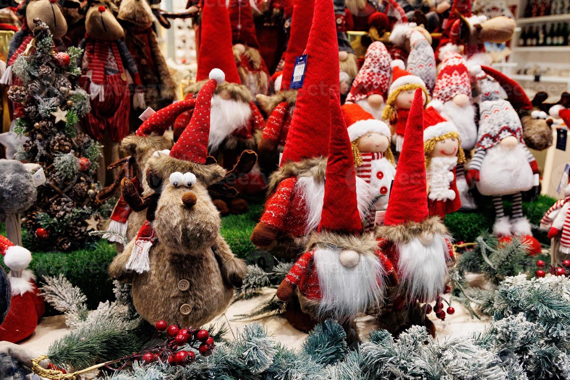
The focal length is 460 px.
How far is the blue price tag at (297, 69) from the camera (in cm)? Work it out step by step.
Edges: (302, 54), (295, 89)
Real span: about 12.0 cm
Span in pixels = sqrt((302 - 295)^2 + (89 - 54)^2) = 36 px
Distance = focal length * real span / span in pixels = 460 * 12.0 / 36 = 153.3 cm
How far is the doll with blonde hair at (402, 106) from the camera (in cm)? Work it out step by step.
Edges: (412, 74), (397, 151)
Real span: about 32.7 cm
Span in pixels = sqrt((412 - 397)^2 + (151 - 74)^2) = 78 px
Distance = focal length * real span / span in pixels = 460 * 32.7 / 78 = 192.8 cm
